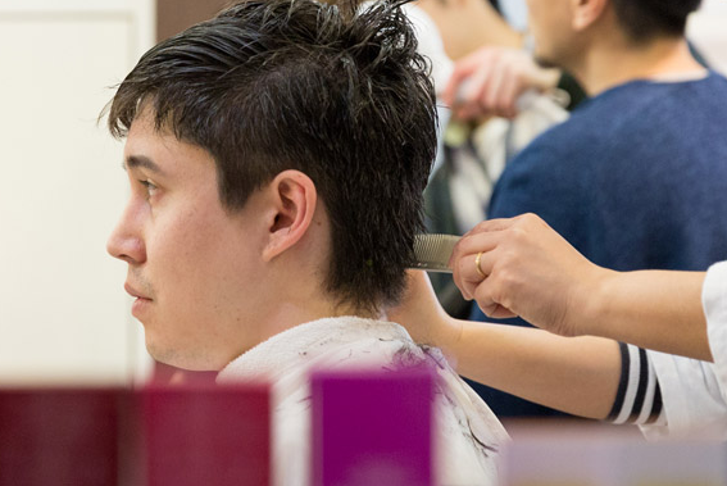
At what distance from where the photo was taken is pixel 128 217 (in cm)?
121

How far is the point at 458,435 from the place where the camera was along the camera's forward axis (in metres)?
0.95

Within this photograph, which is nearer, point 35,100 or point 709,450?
point 709,450

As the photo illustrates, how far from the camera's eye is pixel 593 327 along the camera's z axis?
91 centimetres

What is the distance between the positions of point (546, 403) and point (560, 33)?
0.66 metres

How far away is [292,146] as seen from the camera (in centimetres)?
120

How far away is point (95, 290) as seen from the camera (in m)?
3.34

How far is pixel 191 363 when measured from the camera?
1.20 m

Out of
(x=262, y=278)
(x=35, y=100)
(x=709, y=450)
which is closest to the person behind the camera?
(x=709, y=450)

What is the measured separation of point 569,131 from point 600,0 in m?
0.27

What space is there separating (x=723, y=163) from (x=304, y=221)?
24.5 inches

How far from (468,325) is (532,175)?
14.1 inches

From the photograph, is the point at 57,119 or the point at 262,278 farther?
the point at 57,119

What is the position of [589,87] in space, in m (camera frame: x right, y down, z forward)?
(0.31, -0.21, 1.87)

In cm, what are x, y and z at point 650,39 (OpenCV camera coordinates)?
(38, -27, 178)

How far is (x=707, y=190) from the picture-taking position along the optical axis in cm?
157

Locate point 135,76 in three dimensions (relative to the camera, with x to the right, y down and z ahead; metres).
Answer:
(-0.21, -0.15, 1.25)

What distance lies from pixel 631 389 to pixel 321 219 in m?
0.36

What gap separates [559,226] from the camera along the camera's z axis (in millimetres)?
1602

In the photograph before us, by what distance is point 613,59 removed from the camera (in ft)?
5.92

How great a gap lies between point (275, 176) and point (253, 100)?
70 millimetres

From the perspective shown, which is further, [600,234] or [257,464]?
[600,234]

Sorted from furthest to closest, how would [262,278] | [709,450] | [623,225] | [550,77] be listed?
[550,77], [623,225], [262,278], [709,450]
